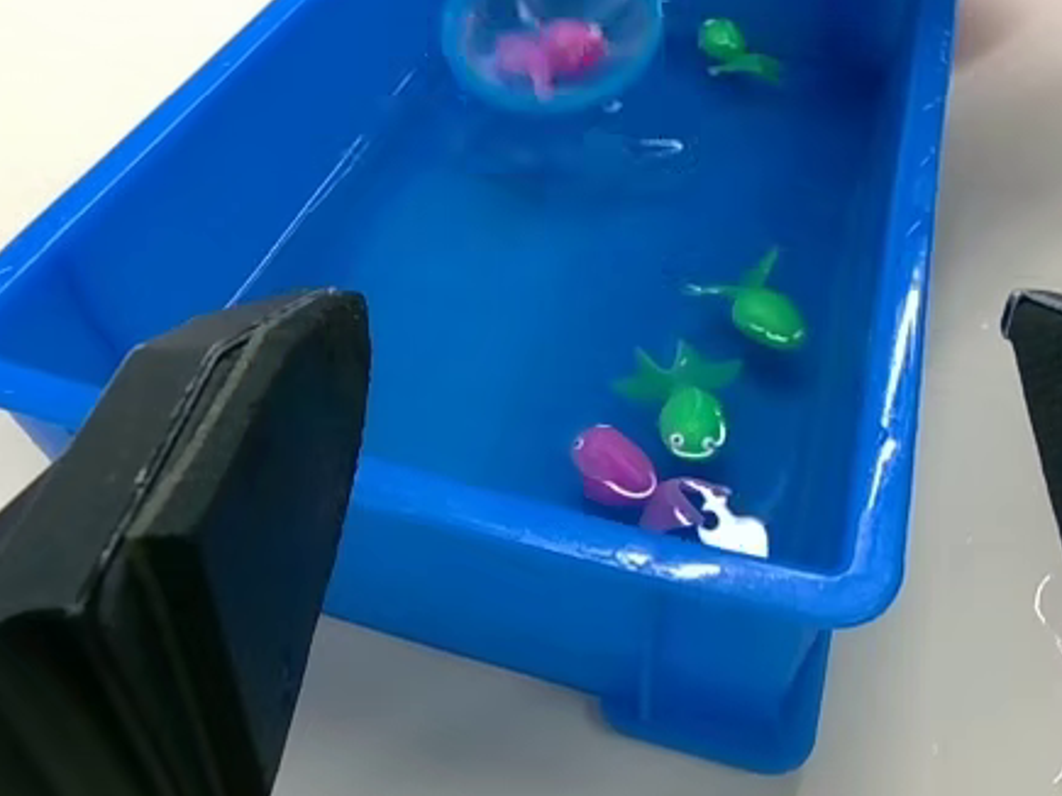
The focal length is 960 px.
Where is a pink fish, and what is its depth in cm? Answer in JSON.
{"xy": [555, 52], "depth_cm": 31.2}
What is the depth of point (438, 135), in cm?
32.8
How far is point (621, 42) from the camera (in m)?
0.312
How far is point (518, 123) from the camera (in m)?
0.332
